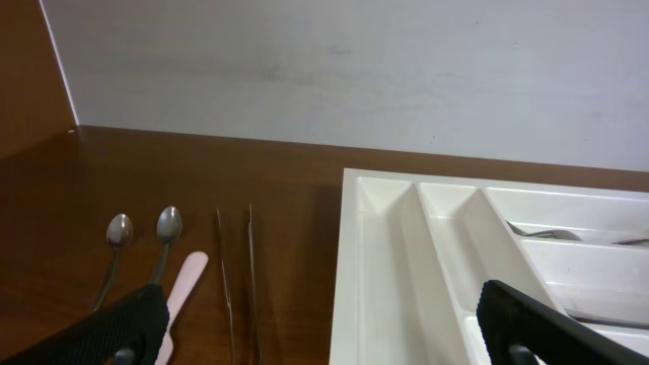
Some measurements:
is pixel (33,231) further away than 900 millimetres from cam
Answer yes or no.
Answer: No
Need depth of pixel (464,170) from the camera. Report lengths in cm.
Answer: 55.6
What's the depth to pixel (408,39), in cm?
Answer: 52.4
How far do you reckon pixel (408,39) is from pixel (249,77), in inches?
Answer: 10.8
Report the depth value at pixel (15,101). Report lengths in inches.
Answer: 21.1
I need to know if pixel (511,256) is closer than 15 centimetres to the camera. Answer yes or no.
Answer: No
